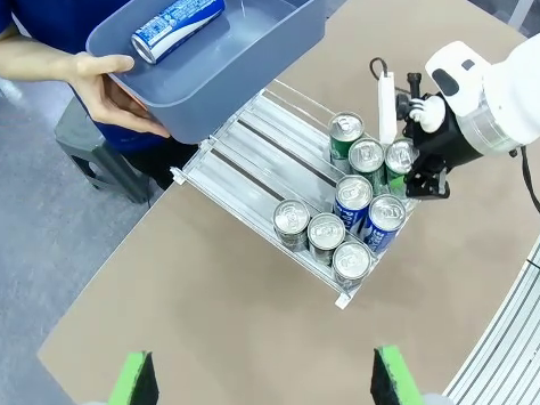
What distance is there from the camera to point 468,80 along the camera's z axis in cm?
36.4

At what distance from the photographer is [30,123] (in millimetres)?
1939

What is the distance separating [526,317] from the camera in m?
0.707

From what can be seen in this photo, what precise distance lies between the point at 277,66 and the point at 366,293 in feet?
1.236

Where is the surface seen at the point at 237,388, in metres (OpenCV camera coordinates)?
(-0.052, 0.297, 0.609)

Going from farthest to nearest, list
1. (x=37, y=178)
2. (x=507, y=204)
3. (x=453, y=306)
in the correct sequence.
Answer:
(x=37, y=178), (x=507, y=204), (x=453, y=306)

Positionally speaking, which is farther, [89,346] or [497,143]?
[89,346]

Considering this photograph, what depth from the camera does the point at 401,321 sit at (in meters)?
0.618

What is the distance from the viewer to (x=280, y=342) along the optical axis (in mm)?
627

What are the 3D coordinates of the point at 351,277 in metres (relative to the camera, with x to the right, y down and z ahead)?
(0.109, 0.099, 0.531)

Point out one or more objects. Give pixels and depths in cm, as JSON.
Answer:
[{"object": "blue-and-white can", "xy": [178, 23], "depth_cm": 49.8}, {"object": "blue bin", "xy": [240, 66], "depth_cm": 44.0}]

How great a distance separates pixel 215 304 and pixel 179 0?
18.52 inches

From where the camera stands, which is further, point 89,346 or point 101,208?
point 101,208

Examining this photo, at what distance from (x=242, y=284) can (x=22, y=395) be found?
1.512m

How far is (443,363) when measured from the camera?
587 mm

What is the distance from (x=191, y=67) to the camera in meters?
0.542

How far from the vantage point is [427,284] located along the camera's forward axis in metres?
0.632

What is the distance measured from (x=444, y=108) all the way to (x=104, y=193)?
1.644 m
